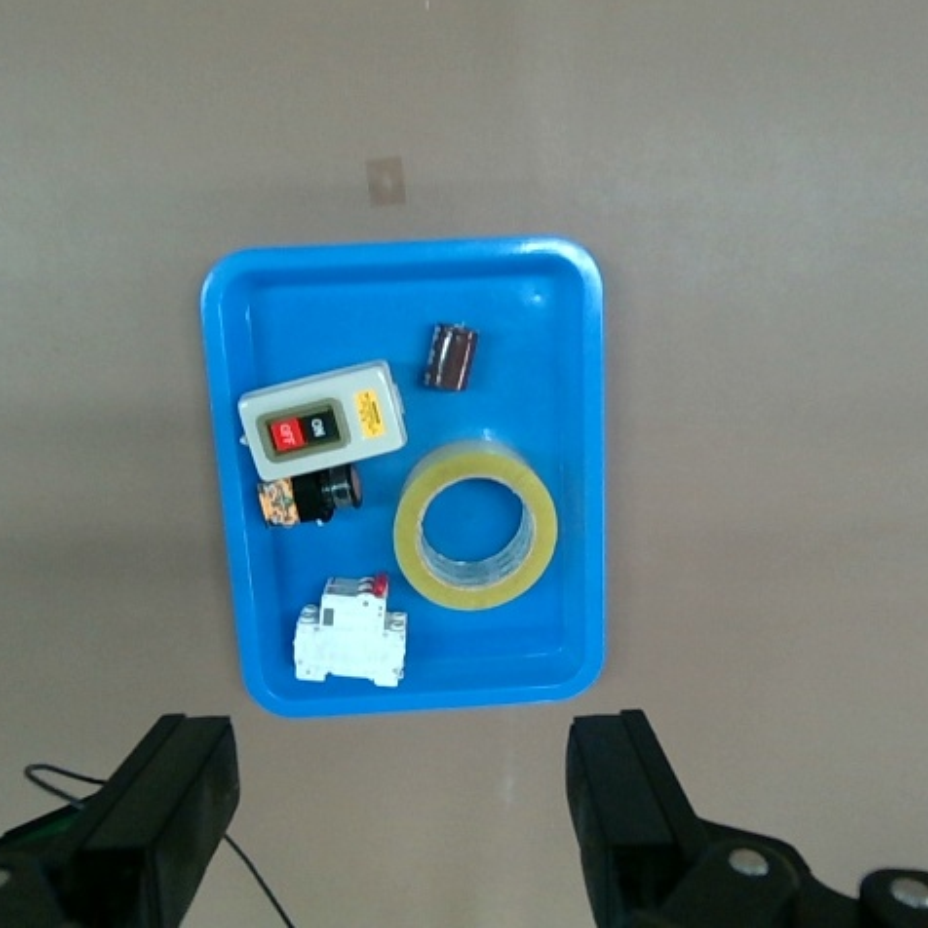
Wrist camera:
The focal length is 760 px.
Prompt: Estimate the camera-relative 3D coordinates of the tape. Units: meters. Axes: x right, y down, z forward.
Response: (0.006, 0.081, 0.523)

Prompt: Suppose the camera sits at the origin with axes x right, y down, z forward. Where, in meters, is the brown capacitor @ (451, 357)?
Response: (0.000, -0.074, 0.509)

